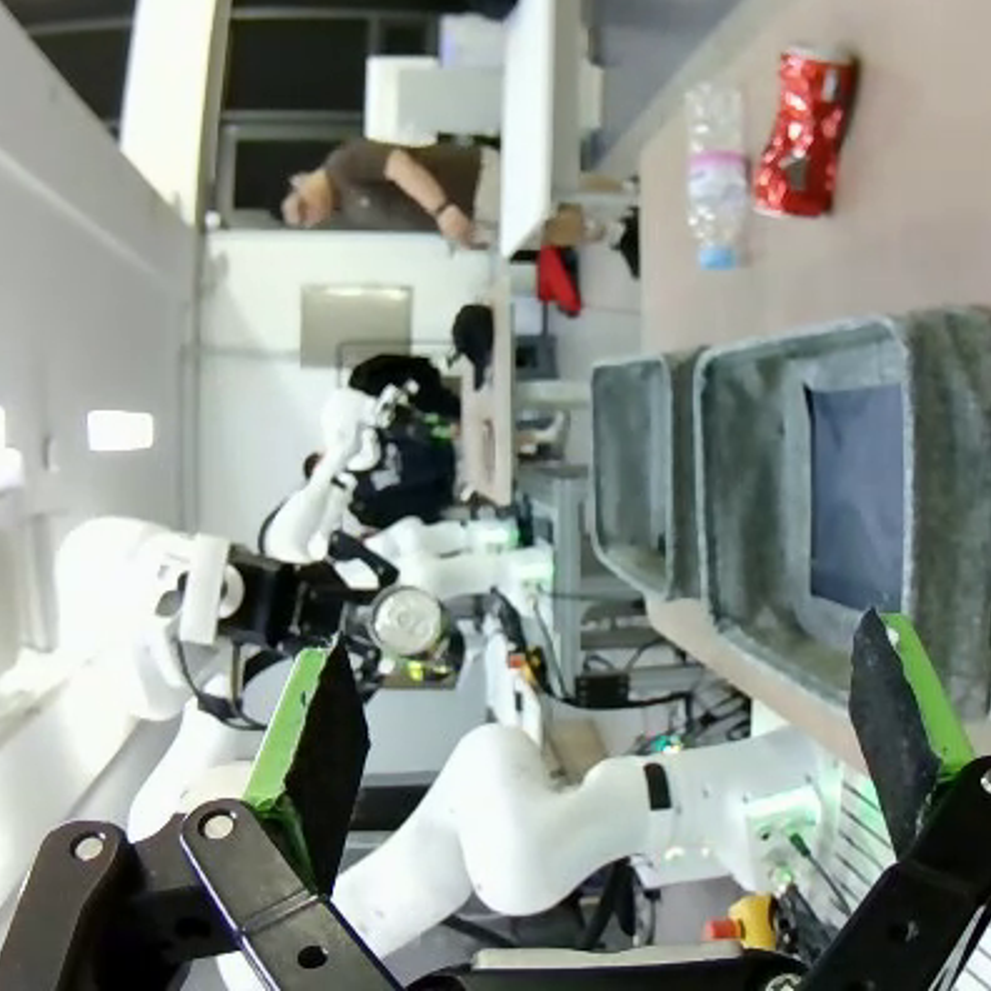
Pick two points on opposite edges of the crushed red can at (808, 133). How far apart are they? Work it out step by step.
Real size ≈ 5.1 cm
Edge pixels: (774, 127), (843, 141)
Apparent size = √((843 − 774)² + (141 − 127)²) = 70 px
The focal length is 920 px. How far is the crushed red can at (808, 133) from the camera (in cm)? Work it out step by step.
Distance = focal length × real size / apparent size = 920 × 5.1 / 70 = 67.0 cm
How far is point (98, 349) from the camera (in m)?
3.92
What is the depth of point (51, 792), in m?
2.83
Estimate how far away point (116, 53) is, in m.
4.81
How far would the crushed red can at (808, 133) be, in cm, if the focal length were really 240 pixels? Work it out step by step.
Distance = focal length × real size / apparent size = 240 × 5.1 / 70 = 17.5 cm
